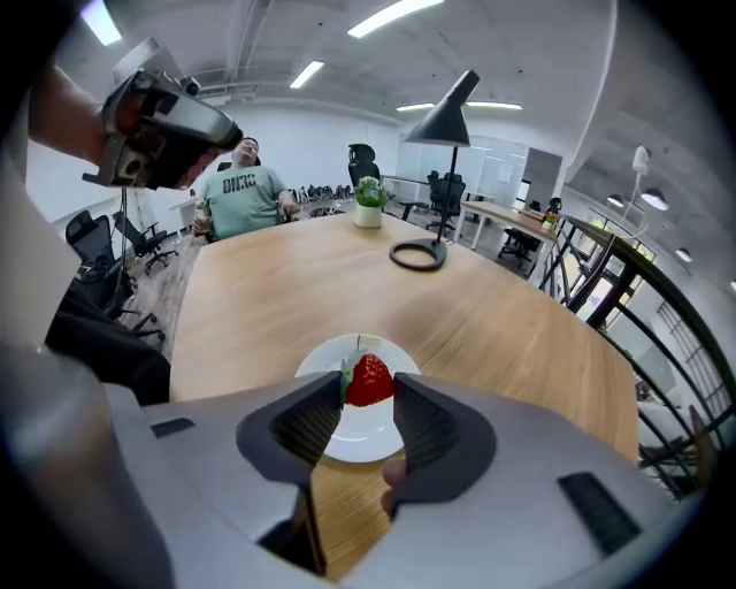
Is the red strawberry @ (x=370, y=380) in excess of 0.2 ft from the lens? Reply YES or NO. YES
Checking: how far is the spot at pixel (x=343, y=146) from my camera right now, in feet? 14.7 ft
Which is closer: the spot at pixel (x=391, y=170), the small white plate @ (x=319, y=358)? the small white plate @ (x=319, y=358)
